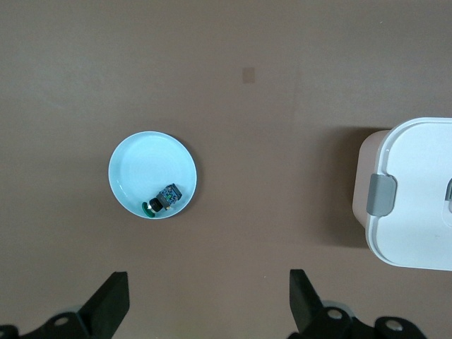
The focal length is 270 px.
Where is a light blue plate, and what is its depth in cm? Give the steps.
Location: (145, 166)
Opposite edges: (108, 175), (196, 175)
Apparent size = 196 - 108 = 88 px
Physical size ≈ 18.5 cm
Depth = focal length × physical size / apparent size = 270 × 18.5 / 88 = 56.8 cm
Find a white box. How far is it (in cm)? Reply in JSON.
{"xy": [417, 176], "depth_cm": 40.1}
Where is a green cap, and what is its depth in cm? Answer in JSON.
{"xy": [148, 210], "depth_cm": 56.5}
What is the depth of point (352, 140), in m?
0.547
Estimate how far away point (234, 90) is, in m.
0.542
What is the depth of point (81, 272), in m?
0.632
